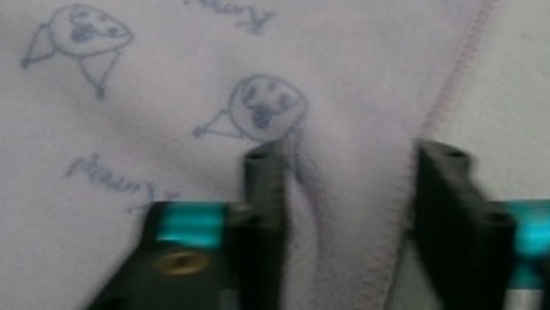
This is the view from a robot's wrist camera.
Which has the larger depth value, the towel at pixel (48, 5) or point (487, 53)?
The towel at pixel (48, 5)
what depth is point (168, 222) at
~8.0 cm
How much distance lies between the towel at pixel (48, 5) and point (168, 222), point to point?
~10.1 cm
Give an estimate of the distance between point (10, 259) and point (401, 41).
~11.0 cm
